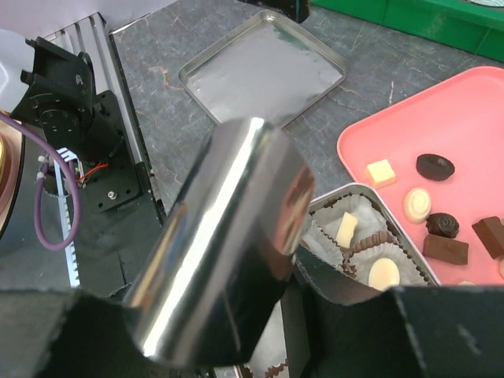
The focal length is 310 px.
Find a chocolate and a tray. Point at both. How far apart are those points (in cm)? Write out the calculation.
Chocolate: pixel (435, 167), depth ≈ 31.7 cm
Tray: pixel (268, 70), depth ≈ 43.5 cm
Difference across the image ≈ 22.1 cm
Depth difference = 43.5 − 31.7 = 11.8 cm
Distance = √(difference across the image² + depth difference²) = √(22.1² + 11.8²) = 25.1 cm
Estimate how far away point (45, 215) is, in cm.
41.7
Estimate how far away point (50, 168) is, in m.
0.449
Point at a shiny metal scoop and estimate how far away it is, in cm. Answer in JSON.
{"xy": [203, 295], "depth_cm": 7.1}
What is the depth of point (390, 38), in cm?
41.8
